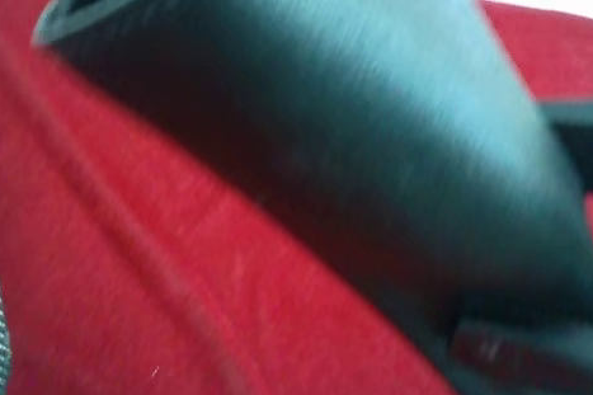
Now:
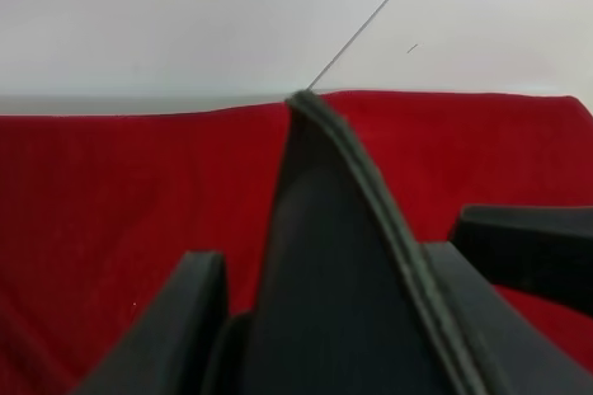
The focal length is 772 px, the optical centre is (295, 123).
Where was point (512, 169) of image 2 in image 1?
[570, 87]
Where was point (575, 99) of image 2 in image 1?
out of view
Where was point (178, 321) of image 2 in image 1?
on the gripper
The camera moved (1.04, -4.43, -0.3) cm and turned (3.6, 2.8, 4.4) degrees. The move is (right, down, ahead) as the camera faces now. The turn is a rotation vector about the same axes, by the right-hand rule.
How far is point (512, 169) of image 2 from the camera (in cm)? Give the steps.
Same point in image 1: (570, 87)
Lens distortion: small
Without the rotation = (570, 87) rotated by (-3.6, -2.8, -4.4) degrees = (526, 116)
Shift in y = 116 - 169 = -53 px
Pixels from centre = 116 - 123 = -7 px
Depth = (focal length * move down - pixels from centre * move ahead) / shift = (772 * (-4.43) - (-7) * (-0.3)) / (-53) = (-3419.96 - 2.1) / (-53) = -3422.06 / (-53) = 64.6 cm
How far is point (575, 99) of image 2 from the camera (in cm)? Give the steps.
Same point in image 1: out of view, so can't triangulate
Estimated depth: about 79.7 cm
